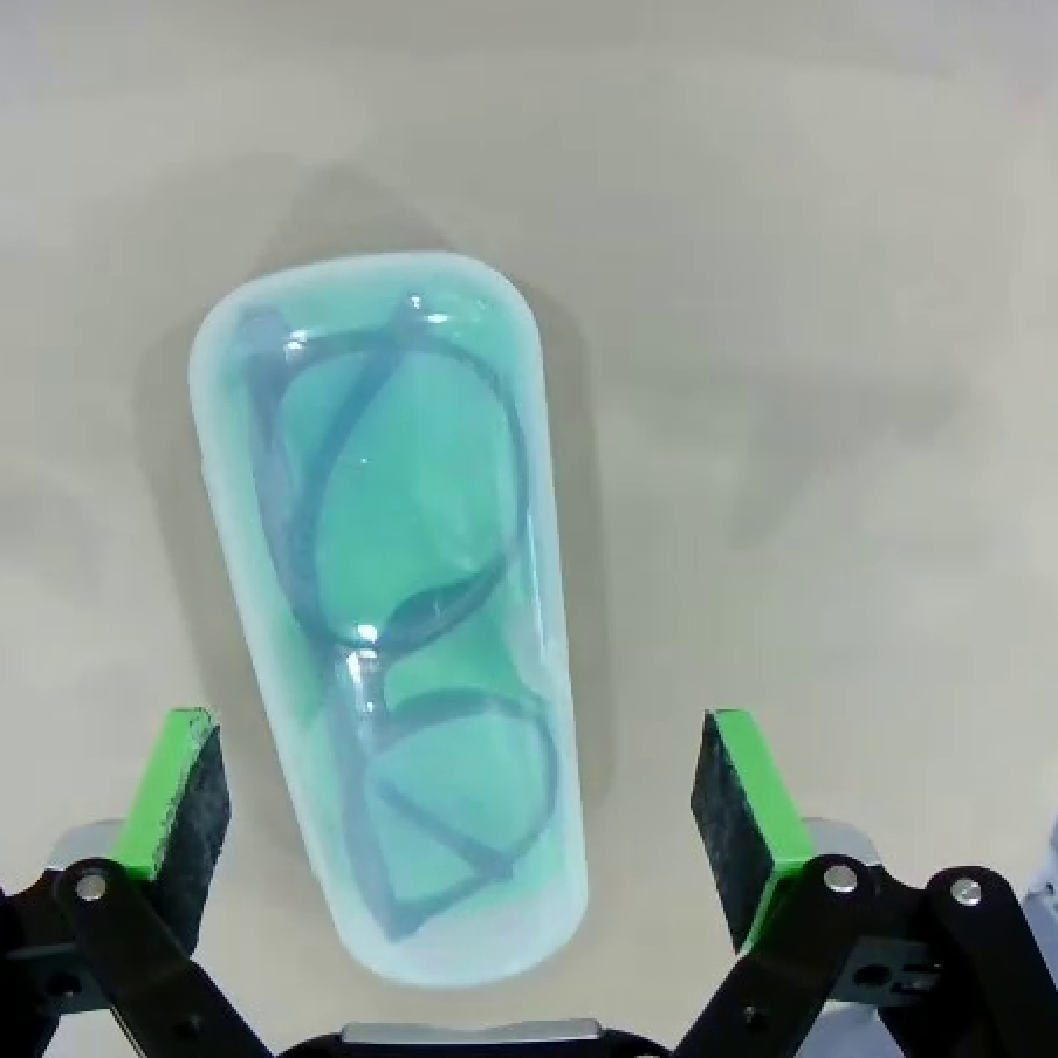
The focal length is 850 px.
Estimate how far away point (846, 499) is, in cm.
18.9
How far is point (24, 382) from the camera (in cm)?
15.2
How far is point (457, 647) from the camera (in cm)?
16.5
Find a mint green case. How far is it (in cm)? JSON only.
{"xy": [363, 389], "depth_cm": 14.7}
